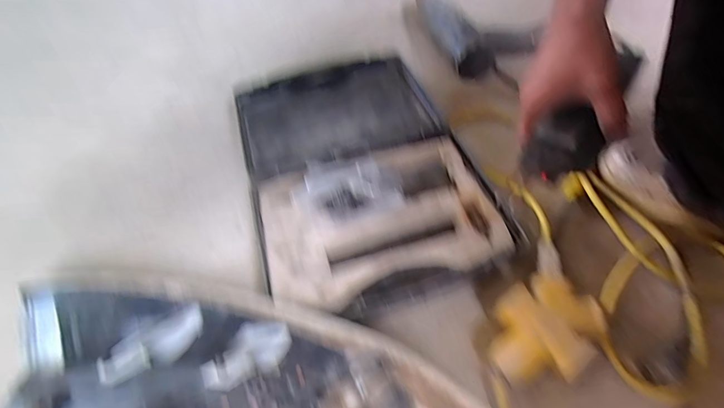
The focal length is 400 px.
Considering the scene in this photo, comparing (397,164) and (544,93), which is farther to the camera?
(397,164)

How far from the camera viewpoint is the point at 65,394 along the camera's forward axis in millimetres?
380

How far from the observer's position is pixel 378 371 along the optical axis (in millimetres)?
354

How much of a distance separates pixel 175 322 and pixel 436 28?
0.696 m

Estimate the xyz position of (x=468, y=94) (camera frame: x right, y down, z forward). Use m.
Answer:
(0.174, -0.178, 0.650)

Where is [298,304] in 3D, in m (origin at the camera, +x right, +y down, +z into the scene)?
(-0.063, 0.099, 0.392)

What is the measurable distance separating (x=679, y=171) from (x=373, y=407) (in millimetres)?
381

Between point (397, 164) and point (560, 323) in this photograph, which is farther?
point (397, 164)

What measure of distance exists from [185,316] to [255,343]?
83 millimetres

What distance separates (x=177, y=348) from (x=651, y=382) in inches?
17.80

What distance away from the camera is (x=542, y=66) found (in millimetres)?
375

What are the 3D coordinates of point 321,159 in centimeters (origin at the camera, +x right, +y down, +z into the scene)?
(-5.4, -5.9, 53.4)

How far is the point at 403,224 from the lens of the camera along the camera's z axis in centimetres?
48.9

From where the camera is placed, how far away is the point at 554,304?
1.275ft

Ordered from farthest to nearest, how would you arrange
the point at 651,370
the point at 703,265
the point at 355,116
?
the point at 355,116, the point at 703,265, the point at 651,370

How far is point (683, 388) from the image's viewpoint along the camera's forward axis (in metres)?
0.352

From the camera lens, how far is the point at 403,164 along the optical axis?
21.27 inches

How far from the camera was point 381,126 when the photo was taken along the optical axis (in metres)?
0.627

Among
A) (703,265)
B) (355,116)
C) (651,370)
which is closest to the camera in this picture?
(651,370)

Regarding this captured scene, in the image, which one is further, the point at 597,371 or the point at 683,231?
the point at 683,231

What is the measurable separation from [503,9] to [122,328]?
81.0 cm

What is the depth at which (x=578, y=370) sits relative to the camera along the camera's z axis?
35.3 cm

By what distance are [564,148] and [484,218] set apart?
14.0cm
